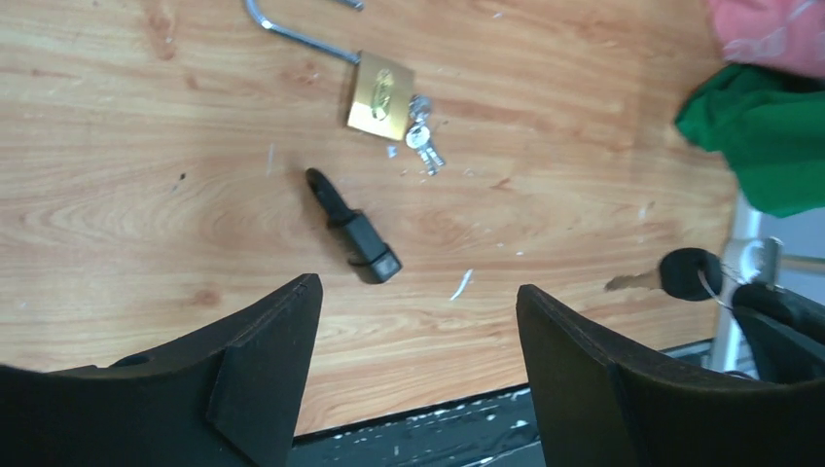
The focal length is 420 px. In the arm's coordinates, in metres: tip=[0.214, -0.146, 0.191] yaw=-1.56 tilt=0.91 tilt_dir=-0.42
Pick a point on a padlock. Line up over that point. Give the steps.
Padlock: at (379, 109)
Where the gripper would land: (302, 245)
Error right in the image ≈ 0.053 m
Error up in the image ≈ 0.101 m
Image right, in the arm's axes = (cos(yaw), sin(yaw)) = (cos(-1.56), sin(-1.56)) = (0.011, -1.000)
Image up, in the arm's axes = (-sin(yaw), cos(yaw)) = (1.000, 0.011)
Move = error right × image right + error up × image up = 0.053 × (0.011, -1.000) + 0.101 × (1.000, 0.011) = (0.102, -0.052) m
Target = tip + move = (0.214, -0.146) + (0.102, -0.052) = (0.316, -0.198) m
Distance to move = √(0.102² + (-0.052)²) = 0.114 m
Already lined up (within 0.02 m)? 0.114 ≥ 0.02, so no
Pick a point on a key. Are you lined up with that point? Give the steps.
Key: at (419, 143)
Where the gripper would land: (302, 245)
Error right in the image ≈ 0.094 m
Error up in the image ≈ 0.082 m
Image right, in the arm's axes = (cos(yaw), sin(yaw)) = (cos(-1.56), sin(-1.56)) = (0.011, -1.000)
Image up, in the arm's axes = (-sin(yaw), cos(yaw)) = (1.000, 0.011)
Move = error right × image right + error up × image up = 0.094 × (0.011, -1.000) + 0.082 × (1.000, 0.011) = (0.083, -0.093) m
Target = tip + move = (0.214, -0.146) + (0.083, -0.093) = (0.297, -0.239) m
Distance to move = √(0.083² + (-0.093)²) = 0.125 m
Lined up (within 0.02 m)? 0.125 ≥ 0.02, so no
